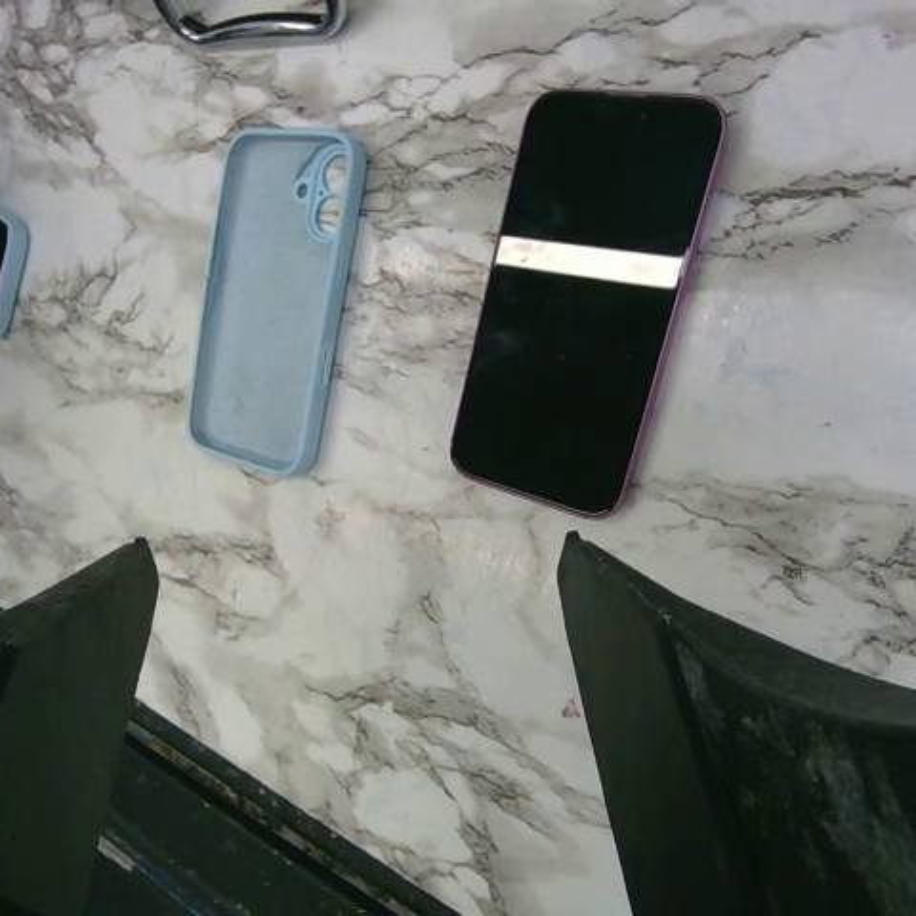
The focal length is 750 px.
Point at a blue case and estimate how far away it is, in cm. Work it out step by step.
Pixel: (277, 266)
Edges: (245, 467), (302, 130)
Size in pixels = sqrt((302 - 245)**2 + (467 - 130)**2) = 342 px
Real size ~ 15.3 cm
Depth = focal length * real size / size in pixels = 750 * 15.3 / 342 = 33.6 cm
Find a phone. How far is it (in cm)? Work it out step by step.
Pixel: (617, 166)
Edges: (525, 494), (635, 93)
Size in pixels = sqrt((635 - 525)**2 + (494 - 93)**2) = 416 px
Real size ~ 14.3 cm
Depth = focal length * real size / size in pixels = 750 * 14.3 / 416 = 25.8 cm
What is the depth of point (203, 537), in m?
0.380
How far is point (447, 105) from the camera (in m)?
0.297
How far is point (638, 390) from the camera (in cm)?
25.7
